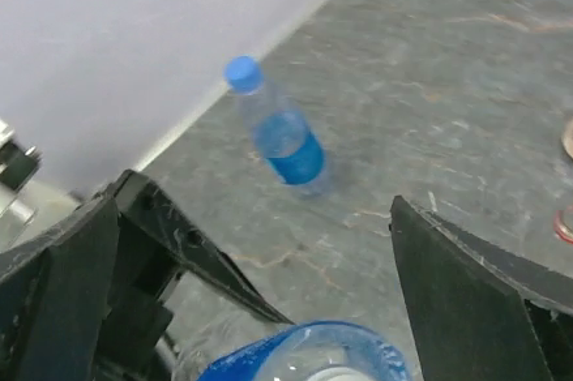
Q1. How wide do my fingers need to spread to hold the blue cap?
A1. Around 32 millimeters

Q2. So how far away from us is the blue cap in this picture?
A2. Around 478 millimeters

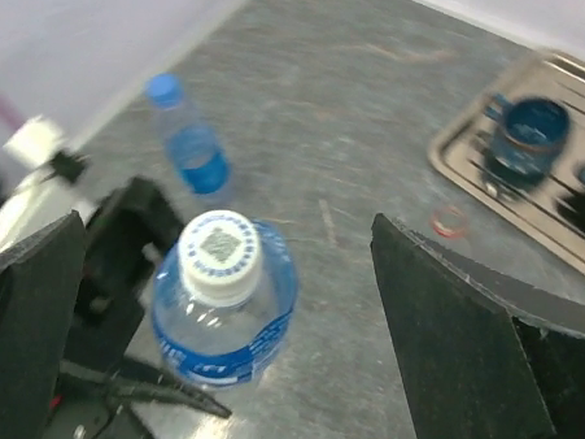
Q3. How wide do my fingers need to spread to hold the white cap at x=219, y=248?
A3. Around 31 millimeters

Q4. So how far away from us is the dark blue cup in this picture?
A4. Around 612 millimeters

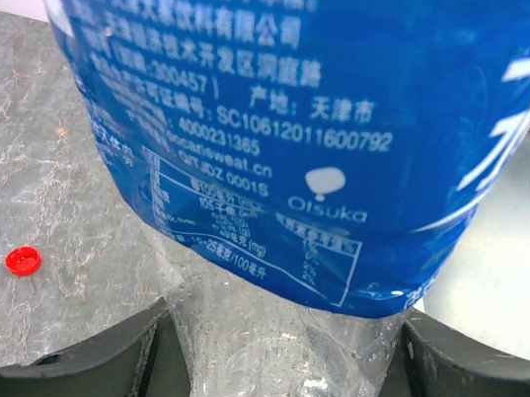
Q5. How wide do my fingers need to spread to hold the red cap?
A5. Around 34 millimeters

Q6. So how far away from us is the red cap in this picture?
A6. Around 396 millimeters

